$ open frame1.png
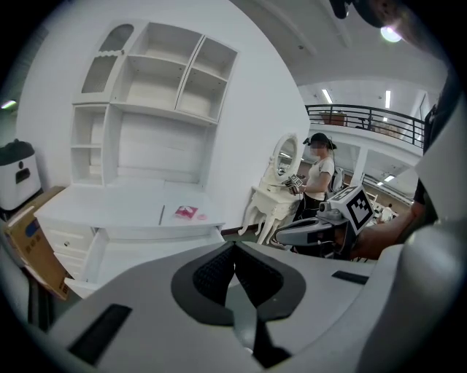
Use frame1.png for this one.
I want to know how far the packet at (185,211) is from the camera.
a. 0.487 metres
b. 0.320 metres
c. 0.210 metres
a. 0.487 metres

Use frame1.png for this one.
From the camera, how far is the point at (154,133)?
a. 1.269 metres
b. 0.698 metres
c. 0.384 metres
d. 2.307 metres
b. 0.698 metres

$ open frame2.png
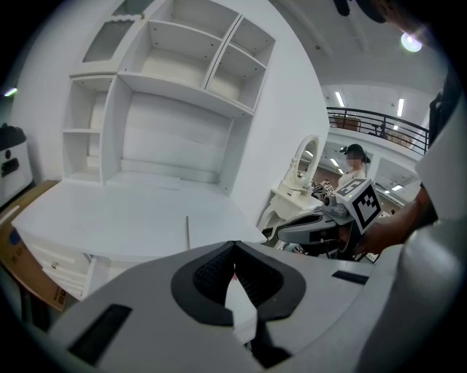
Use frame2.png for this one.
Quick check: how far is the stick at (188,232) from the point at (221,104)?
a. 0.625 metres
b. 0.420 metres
a. 0.625 metres

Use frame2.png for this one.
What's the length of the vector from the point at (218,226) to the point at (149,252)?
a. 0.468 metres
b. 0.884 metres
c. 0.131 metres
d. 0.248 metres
d. 0.248 metres

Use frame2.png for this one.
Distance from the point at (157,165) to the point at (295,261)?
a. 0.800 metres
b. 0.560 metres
a. 0.800 metres

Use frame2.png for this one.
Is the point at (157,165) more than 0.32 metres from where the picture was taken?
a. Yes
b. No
a. Yes

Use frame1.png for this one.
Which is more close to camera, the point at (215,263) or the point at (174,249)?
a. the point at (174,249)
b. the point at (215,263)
b. the point at (215,263)

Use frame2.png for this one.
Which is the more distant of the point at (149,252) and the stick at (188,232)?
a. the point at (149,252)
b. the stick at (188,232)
b. the stick at (188,232)

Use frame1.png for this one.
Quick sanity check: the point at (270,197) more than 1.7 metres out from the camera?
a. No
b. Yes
a. No

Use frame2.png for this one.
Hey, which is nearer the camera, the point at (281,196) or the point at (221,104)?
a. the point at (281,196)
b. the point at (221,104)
b. the point at (221,104)

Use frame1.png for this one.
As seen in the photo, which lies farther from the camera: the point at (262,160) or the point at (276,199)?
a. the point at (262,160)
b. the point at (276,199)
a. the point at (262,160)

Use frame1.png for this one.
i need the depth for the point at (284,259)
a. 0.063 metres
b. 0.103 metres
a. 0.063 metres

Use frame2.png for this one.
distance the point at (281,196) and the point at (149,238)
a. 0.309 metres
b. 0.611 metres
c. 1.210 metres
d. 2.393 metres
c. 1.210 metres

